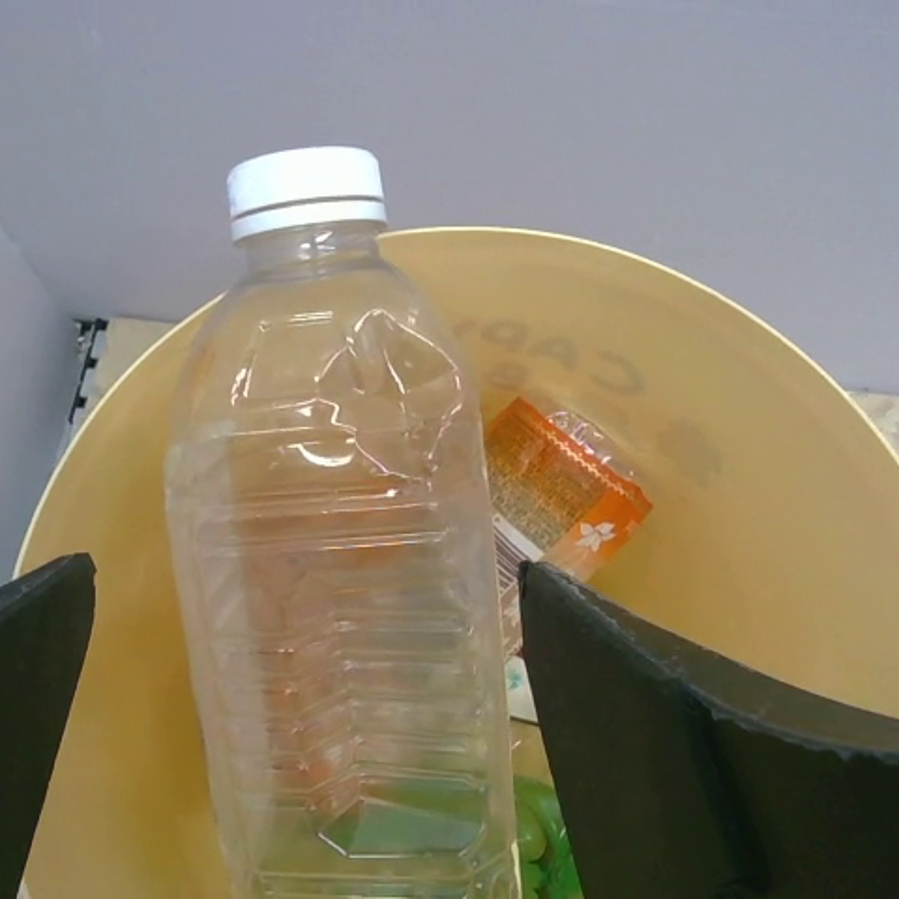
**To slide the bin at <778, 553> away from the centre of the photo, which side of it should I push, right or left?**
left

**If the bin at <778, 553> were knocked straight sideways toward the closer of the photo's left and right edges, which edge would it head for, left or right?**
right

